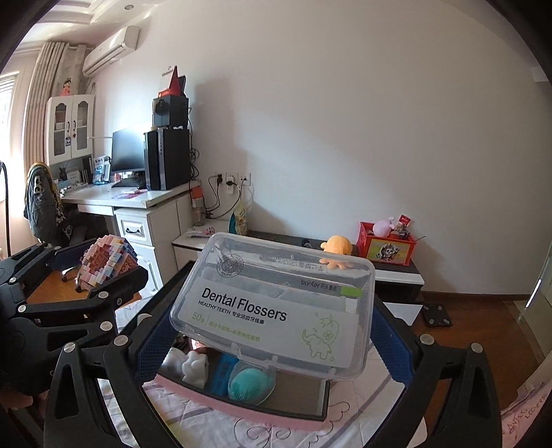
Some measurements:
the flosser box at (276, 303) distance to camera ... 9 cm
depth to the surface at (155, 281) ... 114 cm
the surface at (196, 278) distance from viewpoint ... 10 cm
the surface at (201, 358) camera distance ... 22 cm
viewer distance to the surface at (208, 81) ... 112 cm
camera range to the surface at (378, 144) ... 108 cm
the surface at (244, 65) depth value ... 105 cm
